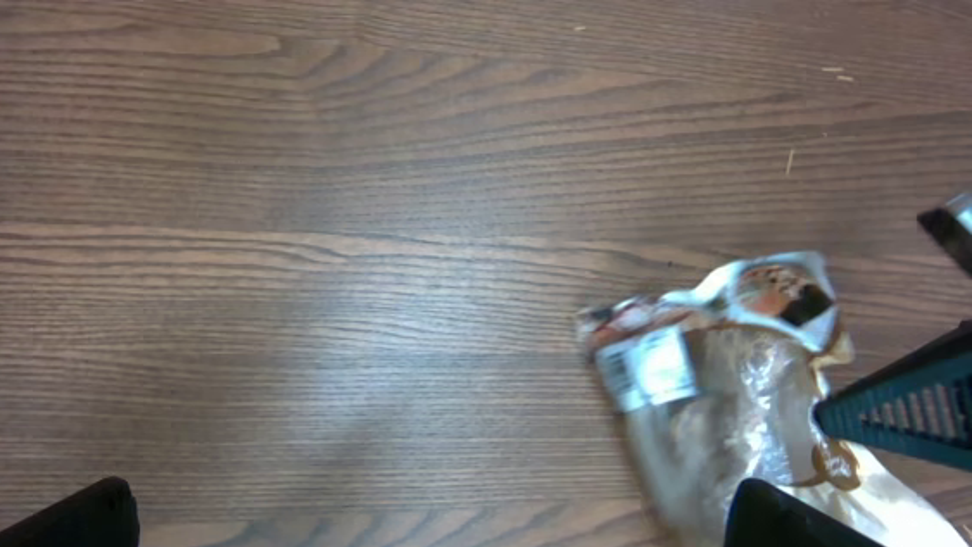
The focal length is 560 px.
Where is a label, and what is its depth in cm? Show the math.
Pixel: (644, 363)
Edge pixels: (605, 382), (689, 359)
Span in the image = sqrt((689 - 605)^2 + (382 - 359)^2) = 87 px
True span ≈ 5.1 cm
Depth = focal length * true span / span in the image = 560 * 5.1 / 87 = 32.8 cm
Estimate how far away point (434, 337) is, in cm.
33.8
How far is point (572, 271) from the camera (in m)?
0.360
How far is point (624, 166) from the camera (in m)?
0.377
